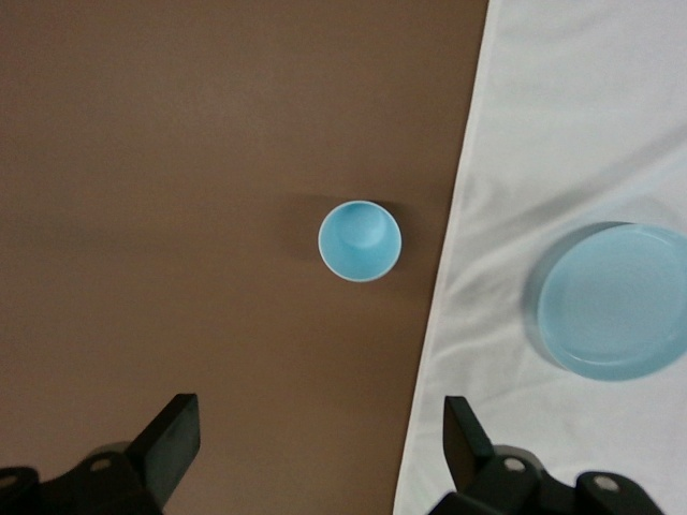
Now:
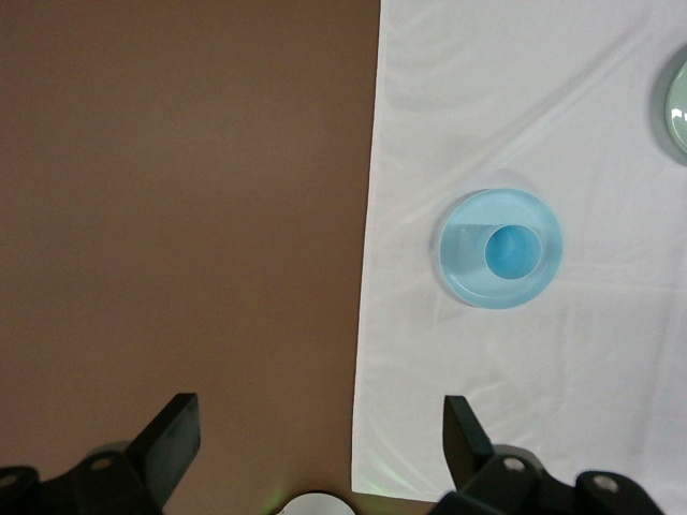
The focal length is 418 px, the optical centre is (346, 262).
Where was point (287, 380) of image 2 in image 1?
[318, 439]
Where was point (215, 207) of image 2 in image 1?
[238, 219]
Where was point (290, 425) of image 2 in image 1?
[317, 489]
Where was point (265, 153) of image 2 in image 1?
[312, 151]
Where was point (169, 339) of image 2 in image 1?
[171, 379]
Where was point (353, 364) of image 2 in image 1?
[404, 427]
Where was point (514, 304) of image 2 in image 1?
[626, 373]
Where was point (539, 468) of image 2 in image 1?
on the gripper
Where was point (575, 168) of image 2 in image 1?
out of view
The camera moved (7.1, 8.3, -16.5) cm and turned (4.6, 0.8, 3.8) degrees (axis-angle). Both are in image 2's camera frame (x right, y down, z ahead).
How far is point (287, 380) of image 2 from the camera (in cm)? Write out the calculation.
Same point in image 1: (318, 439)
Lens distortion: small
Without the rotation = (318, 439) rotated by (-4.6, -0.8, -3.8) degrees = (324, 482)
Parallax in y = 482 - 380 = 102 px
Pixels from centre = 482 - 262 = 220 px
Depth = (focal length * move down - pixels from centre * move ahead) / parallax = (418 * 8.3 - 220 * (-16.5)) / 102 = (3469.4 - (-3630)) / 102 = 7099.4 / 102 = 69.6 cm
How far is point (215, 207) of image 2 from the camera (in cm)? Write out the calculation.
Same point in image 1: (238, 219)
Lens distortion: small
Without the rotation = (238, 219) rotated by (-4.6, -0.8, -3.8) degrees = (231, 260)
Parallax in y = 260 - 207 = 53 px
Pixels from centre = 260 - 262 = -2 px
Depth = (focal length * move down - pixels from centre * move ahead) / parallax = (418 * 8.3 - (-2) * (-16.5)) / 53 = (3469.4 - 33) / 53 = 3436.4 / 53 = 64.8 cm
